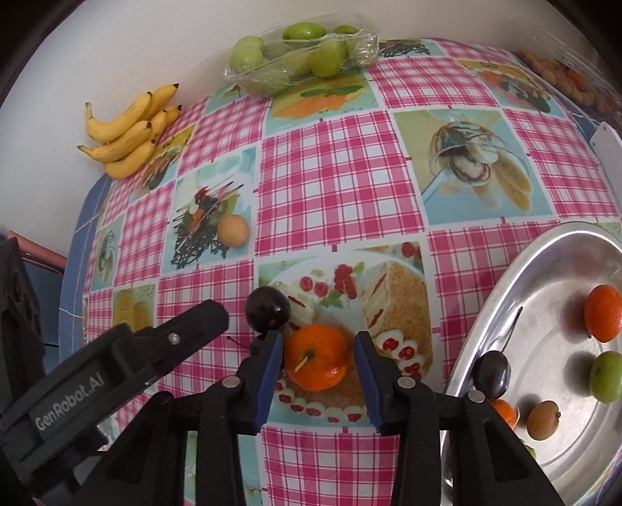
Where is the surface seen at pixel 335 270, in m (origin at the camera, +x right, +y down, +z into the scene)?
(0.013, -0.002, 0.156)

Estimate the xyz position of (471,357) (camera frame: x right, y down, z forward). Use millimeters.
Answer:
(74, 39, 90)

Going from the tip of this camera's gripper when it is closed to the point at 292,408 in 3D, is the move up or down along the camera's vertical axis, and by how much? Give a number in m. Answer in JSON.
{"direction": "down", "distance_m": 0.054}

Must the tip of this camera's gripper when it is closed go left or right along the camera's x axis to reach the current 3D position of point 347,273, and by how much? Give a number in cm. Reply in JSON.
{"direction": "right", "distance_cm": 2.0}

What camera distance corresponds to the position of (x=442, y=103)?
0.158m

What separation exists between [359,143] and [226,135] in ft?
0.529

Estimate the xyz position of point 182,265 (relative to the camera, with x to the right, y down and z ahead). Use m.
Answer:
(-0.128, -0.008, 0.204)

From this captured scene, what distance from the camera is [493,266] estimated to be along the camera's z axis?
0.406ft

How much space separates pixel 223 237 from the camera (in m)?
0.171

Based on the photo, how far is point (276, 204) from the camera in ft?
0.606

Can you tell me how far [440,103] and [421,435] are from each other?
24.9cm

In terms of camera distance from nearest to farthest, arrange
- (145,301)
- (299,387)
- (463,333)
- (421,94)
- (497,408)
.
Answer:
(497,408) < (463,333) < (299,387) < (421,94) < (145,301)

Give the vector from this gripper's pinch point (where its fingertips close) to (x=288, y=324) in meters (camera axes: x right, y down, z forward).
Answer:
(-0.020, -0.003, 0.029)

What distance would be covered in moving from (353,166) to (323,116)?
0.074m

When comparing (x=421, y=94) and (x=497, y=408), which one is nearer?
(x=497, y=408)

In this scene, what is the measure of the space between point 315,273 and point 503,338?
0.132 metres

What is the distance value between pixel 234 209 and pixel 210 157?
96 millimetres

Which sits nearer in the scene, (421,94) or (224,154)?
(421,94)

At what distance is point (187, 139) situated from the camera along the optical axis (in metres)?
0.270

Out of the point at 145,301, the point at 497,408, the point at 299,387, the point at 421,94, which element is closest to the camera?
the point at 497,408

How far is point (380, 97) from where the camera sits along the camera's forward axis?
0.588ft

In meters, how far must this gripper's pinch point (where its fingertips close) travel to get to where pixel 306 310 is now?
0.030

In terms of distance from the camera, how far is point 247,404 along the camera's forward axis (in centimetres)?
7.0

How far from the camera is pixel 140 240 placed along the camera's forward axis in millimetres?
243

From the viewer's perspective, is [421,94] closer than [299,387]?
No

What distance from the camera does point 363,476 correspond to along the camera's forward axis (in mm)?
115
